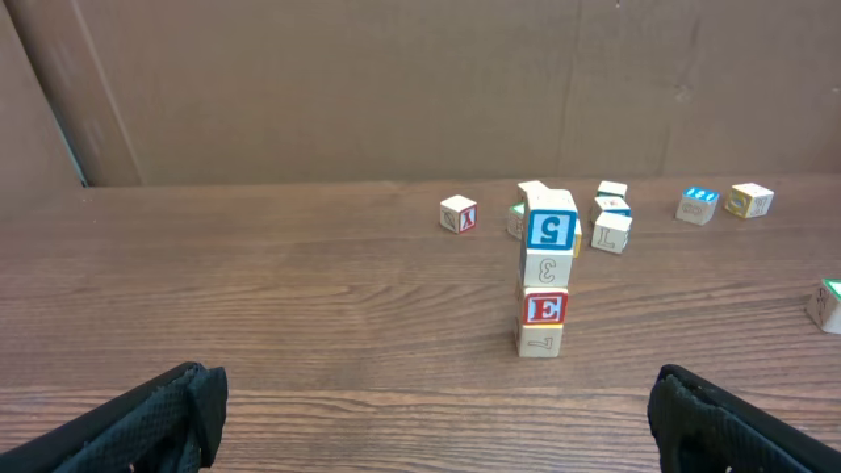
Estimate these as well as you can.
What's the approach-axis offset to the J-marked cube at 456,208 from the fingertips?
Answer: About 0.367 m, forward only.
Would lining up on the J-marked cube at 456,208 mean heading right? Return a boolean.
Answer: true
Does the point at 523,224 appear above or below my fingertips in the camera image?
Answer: The point at 523,224 appears above the fingertips in the camera image.
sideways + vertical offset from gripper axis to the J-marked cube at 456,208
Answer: Shift 0.037 m to the right and 0.106 m down.
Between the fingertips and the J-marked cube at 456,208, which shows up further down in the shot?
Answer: The fingertips are further down in the shot.
